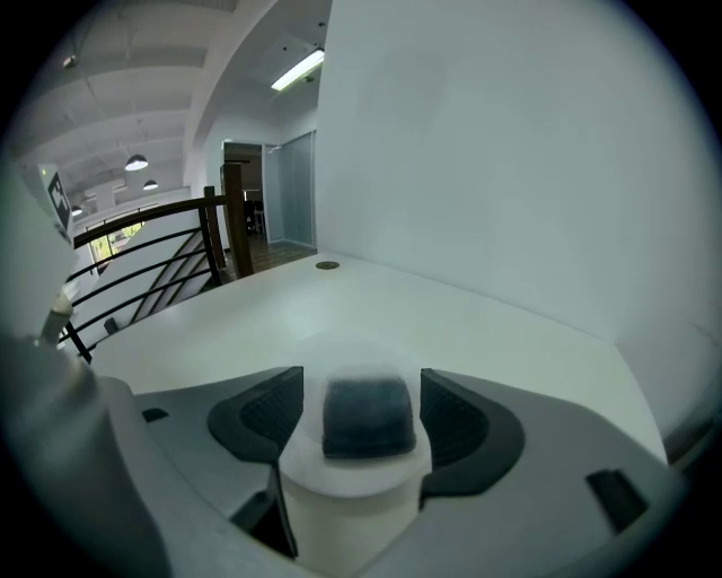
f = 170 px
**Is it the case that pixel 225,376 is closer to the camera than pixel 396,187? Write 1 for yes and 0 for no.**
1

**In terms of depth, which comes first from the camera: pixel 438,273 or pixel 299,181?**
Pixel 438,273.

**which one is more distant pixel 452,260 or pixel 257,309**
Pixel 452,260.

**What depth does the camera see pixel 340,133 at?**
0.372 m.

**How distant is pixel 257,309 from pixel 225,376?**
0.125 m.

